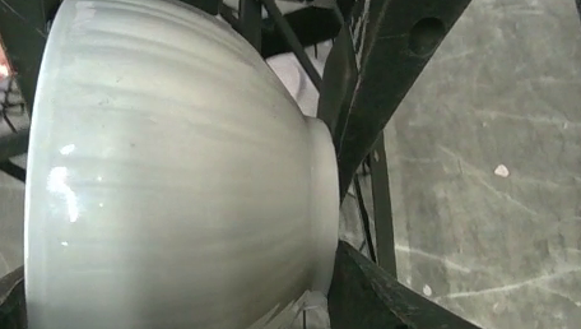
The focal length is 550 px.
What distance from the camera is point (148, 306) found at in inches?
3.83

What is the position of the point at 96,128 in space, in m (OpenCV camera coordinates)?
(-0.035, -0.007, 0.096)

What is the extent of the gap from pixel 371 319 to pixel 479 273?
33.1cm

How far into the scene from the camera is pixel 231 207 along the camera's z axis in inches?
4.19

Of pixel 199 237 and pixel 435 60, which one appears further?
pixel 435 60

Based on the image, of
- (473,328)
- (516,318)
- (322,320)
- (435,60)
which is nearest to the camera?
(473,328)

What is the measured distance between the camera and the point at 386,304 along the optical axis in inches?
3.84

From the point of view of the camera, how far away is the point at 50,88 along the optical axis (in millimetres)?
98

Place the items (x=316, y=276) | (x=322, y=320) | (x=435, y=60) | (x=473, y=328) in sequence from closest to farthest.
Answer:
(x=473, y=328), (x=316, y=276), (x=322, y=320), (x=435, y=60)

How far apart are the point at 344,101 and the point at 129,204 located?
0.064 m

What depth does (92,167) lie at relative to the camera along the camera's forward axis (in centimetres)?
9.4

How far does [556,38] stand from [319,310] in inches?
11.31

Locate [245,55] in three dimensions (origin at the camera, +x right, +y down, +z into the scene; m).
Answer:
(-0.011, -0.025, 0.127)

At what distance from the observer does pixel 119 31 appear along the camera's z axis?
0.108 meters

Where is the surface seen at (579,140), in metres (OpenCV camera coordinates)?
(0.207, -0.017, 0.422)

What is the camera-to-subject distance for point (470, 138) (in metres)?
0.456

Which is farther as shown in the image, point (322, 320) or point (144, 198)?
point (322, 320)

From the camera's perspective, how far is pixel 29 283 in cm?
9.2

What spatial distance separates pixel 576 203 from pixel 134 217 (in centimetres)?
38.2

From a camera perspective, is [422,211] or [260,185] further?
[422,211]

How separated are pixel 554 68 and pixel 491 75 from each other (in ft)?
0.150

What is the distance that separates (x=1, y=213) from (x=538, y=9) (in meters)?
0.626

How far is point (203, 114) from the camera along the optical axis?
0.107 meters
